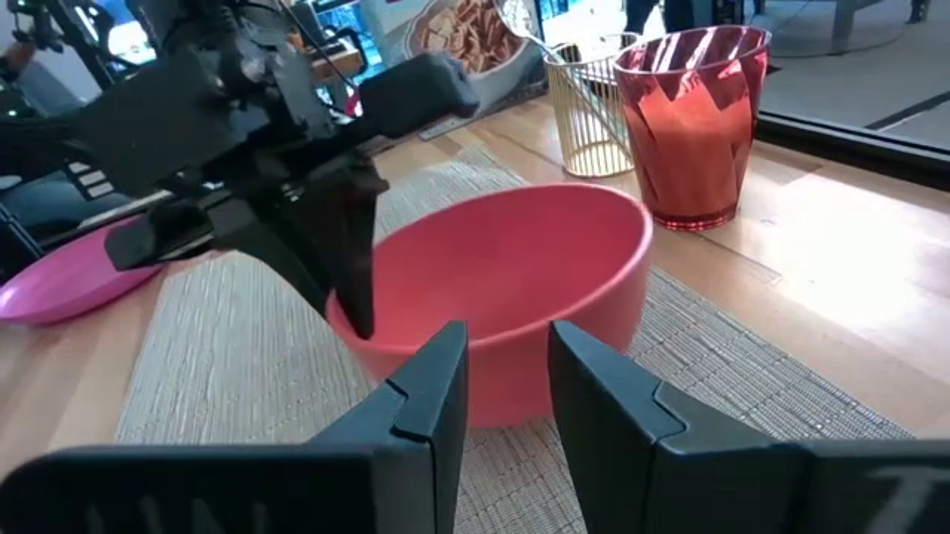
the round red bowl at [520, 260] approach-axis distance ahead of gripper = 18.1 cm
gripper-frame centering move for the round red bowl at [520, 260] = right by 1.7 cm; down by 4.2 cm
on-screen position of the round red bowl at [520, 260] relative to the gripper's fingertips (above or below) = above
